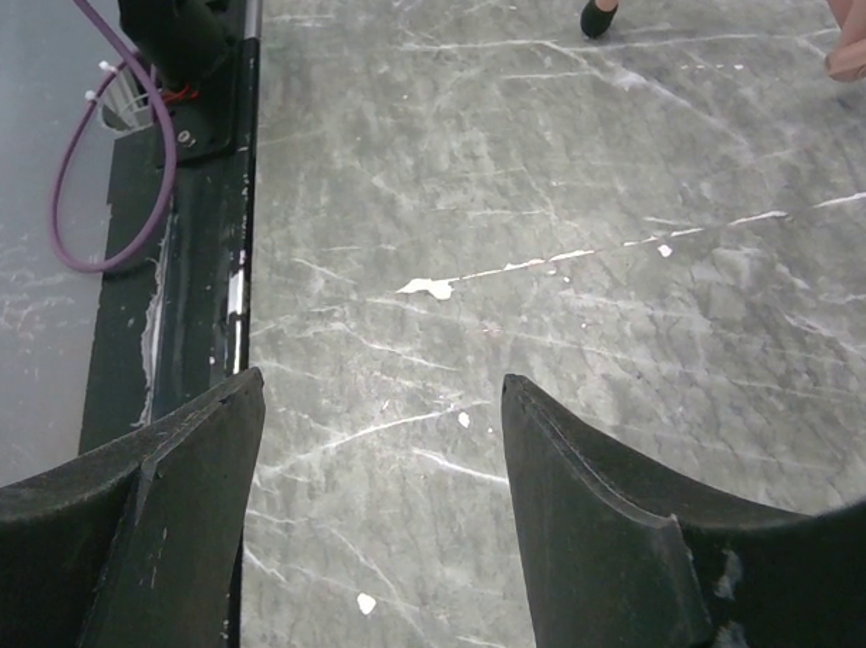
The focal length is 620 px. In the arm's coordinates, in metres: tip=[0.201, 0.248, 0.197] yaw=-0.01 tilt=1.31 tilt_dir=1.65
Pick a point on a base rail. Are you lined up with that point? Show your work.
Base rail: at (201, 186)
Spot straight below the gripper: (505, 493)
Gap right in the picture ≈ -0.211 m
Gap up in the picture ≈ 0.229 m
Picture right, in the arm's axes = (cos(yaw), sin(yaw)) = (cos(-0.01), sin(-0.01)) = (1.000, -0.010)
Picture up, in the arm's axes = (-sin(yaw), cos(yaw)) = (0.010, 1.000)
Move = gap right × picture right + gap up × picture up = -0.211 × (1.000, -0.010) + 0.229 × (0.010, 1.000) = (-0.209, 0.231) m
New position = tip + move = (0.201, 0.248) + (-0.209, 0.231) = (-0.008, 0.479) m
Length of the move = √((-0.209)² + 0.231²) = 0.312 m
Lined up (within 0.02 m)? 0.312 ≥ 0.02, so no
